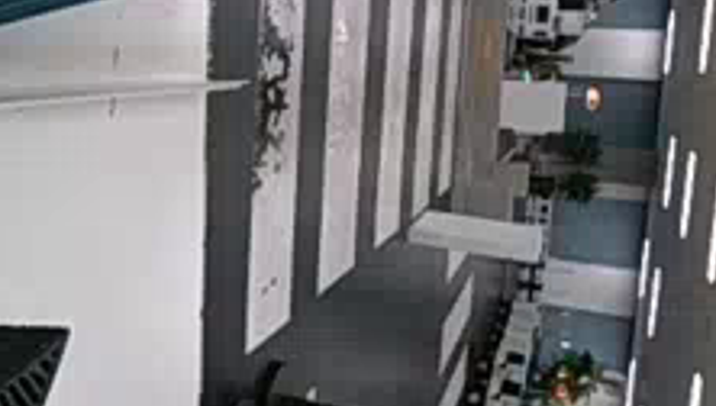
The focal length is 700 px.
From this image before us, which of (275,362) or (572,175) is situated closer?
(275,362)

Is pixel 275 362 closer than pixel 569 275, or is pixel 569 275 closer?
pixel 275 362

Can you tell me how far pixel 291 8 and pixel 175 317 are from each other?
85.14 inches

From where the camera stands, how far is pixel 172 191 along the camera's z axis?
24.16 inches

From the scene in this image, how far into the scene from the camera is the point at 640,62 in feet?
40.64

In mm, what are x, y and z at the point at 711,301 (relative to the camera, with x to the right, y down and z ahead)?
(3837, 1057, 7932)

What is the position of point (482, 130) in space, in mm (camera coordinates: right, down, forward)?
(1284, -770, 7356)

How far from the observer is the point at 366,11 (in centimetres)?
350.1

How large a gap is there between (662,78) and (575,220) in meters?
2.98

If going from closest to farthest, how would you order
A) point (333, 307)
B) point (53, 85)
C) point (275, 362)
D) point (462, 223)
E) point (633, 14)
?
1. point (53, 85)
2. point (275, 362)
3. point (333, 307)
4. point (462, 223)
5. point (633, 14)

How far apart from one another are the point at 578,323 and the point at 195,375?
13.71 metres

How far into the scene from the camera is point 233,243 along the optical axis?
95.66 inches

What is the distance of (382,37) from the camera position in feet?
12.63

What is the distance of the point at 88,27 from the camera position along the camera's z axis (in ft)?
1.63

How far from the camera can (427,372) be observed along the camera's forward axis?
640.1 centimetres

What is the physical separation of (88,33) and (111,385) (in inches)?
10.97

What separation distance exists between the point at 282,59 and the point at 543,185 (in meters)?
11.29

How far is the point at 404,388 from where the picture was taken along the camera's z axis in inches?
217.82

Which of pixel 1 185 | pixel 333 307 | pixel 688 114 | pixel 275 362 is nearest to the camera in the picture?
pixel 1 185

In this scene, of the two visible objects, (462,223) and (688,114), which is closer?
(462,223)

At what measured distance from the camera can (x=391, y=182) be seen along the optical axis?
4430 mm

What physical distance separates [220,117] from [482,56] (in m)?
5.23

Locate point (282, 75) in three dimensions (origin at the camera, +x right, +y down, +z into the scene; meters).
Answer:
(-0.291, -0.487, 2.623)
